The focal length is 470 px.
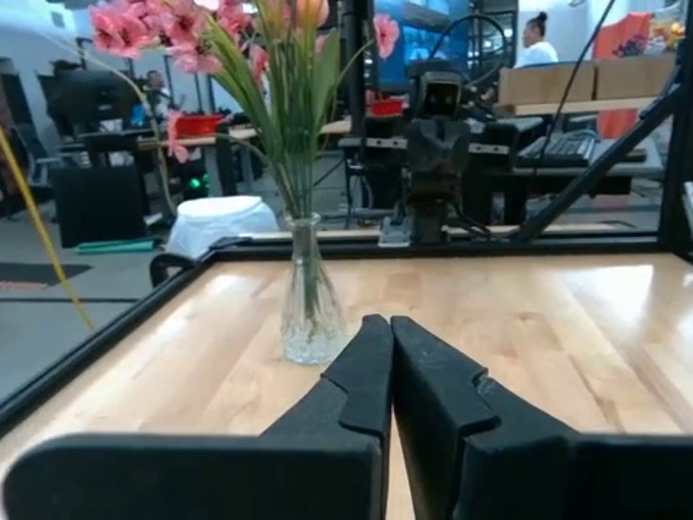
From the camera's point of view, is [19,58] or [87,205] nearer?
[87,205]

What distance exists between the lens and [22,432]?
393 mm

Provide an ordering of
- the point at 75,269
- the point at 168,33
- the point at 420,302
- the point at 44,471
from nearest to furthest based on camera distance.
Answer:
the point at 44,471 → the point at 168,33 → the point at 420,302 → the point at 75,269

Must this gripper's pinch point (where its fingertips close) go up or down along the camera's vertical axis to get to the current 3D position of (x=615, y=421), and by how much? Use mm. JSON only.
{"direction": "down", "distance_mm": 104}

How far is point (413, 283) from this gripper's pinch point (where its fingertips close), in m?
0.55

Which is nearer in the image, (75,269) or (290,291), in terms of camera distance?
(290,291)

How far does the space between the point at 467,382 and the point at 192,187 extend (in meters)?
4.98

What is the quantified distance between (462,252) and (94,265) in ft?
12.06

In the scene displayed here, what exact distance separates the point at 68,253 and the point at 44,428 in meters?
4.26

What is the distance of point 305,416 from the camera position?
6.2 centimetres

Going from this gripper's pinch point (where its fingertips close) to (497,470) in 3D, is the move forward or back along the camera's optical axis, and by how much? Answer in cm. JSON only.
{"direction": "back", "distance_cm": 6.1}

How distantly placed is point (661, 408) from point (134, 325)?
21.66 inches

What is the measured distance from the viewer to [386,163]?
0.59 m

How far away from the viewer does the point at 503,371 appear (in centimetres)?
43.2

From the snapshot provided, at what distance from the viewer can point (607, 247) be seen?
71.2 cm

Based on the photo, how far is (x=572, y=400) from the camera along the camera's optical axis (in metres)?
0.38

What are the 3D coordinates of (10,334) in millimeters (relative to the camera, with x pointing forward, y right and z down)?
(2595, -1884, 418)

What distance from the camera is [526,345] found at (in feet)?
1.55

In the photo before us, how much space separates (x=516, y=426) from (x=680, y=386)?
1.408 ft

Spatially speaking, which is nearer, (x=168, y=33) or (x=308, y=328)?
(x=168, y=33)

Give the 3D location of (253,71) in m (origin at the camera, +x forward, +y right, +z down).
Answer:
(0.371, -0.074, -0.149)

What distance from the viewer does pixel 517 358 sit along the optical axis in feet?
1.47

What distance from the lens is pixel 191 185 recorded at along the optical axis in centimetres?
472.7

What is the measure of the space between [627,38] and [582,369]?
2.90m

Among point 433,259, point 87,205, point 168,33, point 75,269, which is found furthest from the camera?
point 87,205

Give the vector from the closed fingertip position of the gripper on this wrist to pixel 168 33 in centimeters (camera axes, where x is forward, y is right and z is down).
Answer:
(18.8, -12.4, -16.4)

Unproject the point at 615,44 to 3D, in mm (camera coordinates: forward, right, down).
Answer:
(2653, 1535, -1230)
